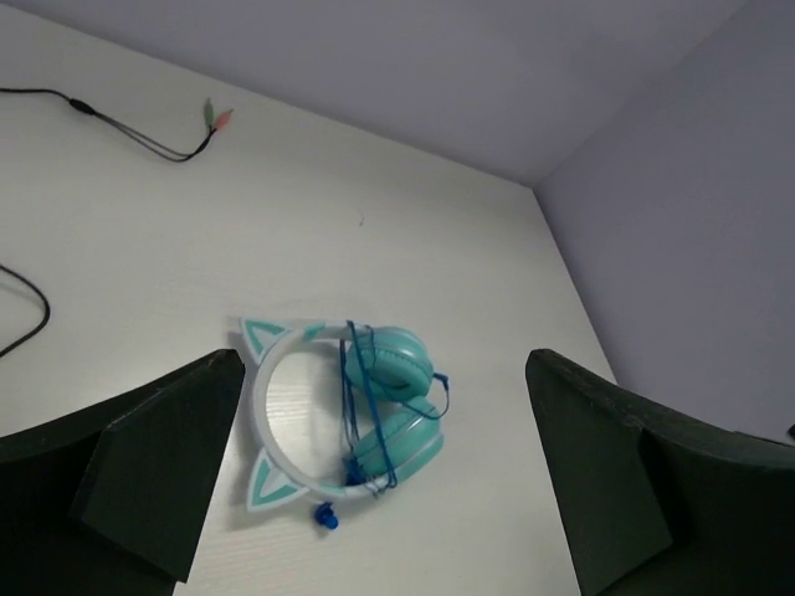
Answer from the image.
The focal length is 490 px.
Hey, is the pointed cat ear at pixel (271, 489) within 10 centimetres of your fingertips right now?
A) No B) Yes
A)

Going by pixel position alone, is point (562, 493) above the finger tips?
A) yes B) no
B)

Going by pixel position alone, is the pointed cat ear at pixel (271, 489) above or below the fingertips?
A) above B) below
B)

